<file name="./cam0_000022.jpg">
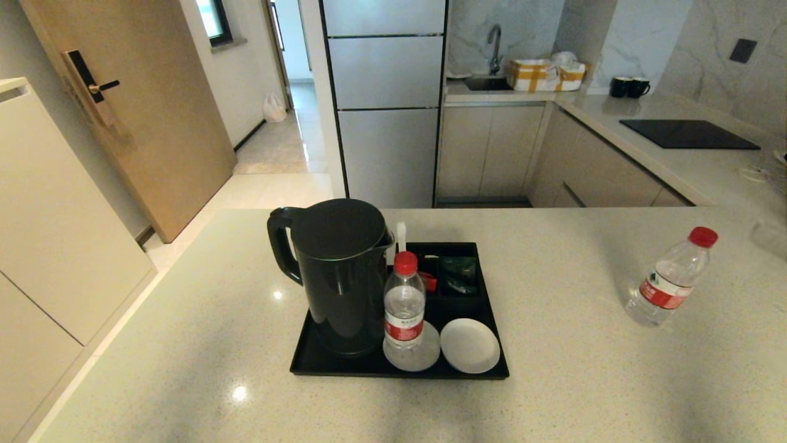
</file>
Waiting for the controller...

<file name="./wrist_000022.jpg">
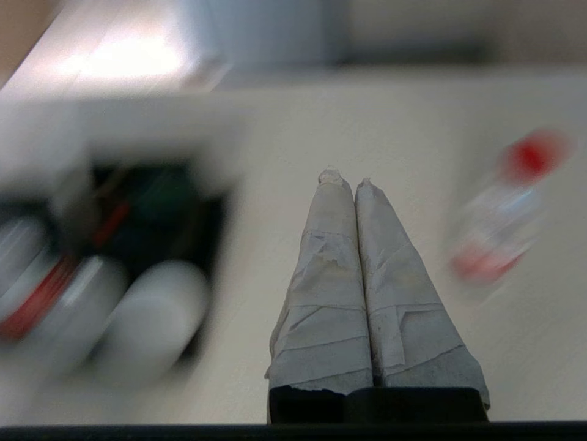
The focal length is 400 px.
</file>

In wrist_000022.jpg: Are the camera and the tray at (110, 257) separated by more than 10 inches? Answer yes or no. yes
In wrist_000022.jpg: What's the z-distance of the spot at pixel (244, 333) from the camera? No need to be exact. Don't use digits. seventeen inches
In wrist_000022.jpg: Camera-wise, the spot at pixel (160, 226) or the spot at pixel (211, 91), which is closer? the spot at pixel (160, 226)
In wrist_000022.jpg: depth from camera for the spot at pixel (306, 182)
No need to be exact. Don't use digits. twenty-one inches
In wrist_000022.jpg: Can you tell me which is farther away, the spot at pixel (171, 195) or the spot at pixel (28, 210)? the spot at pixel (171, 195)
